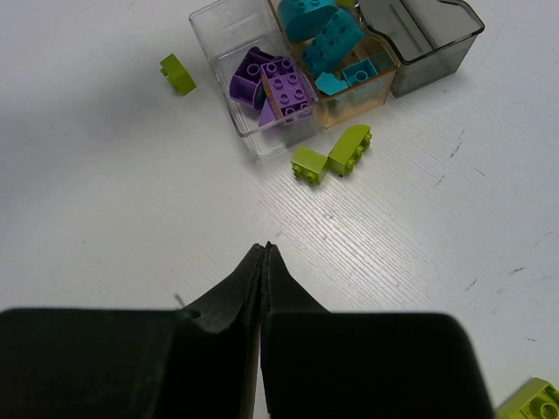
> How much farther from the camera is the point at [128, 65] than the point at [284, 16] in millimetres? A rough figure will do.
59 millimeters more distance.
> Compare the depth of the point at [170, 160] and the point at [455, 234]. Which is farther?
The point at [170, 160].
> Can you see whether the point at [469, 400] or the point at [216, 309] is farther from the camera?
The point at [216, 309] is more distant.
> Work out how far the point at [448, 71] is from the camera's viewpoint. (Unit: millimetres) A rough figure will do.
355 millimeters from the camera.
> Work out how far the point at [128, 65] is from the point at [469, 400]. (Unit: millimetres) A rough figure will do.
Best guess: 501 millimeters.
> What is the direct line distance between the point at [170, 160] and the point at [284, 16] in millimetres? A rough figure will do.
Roughly 204 millimeters.
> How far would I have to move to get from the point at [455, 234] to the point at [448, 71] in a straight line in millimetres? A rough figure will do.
172 millimeters or so.
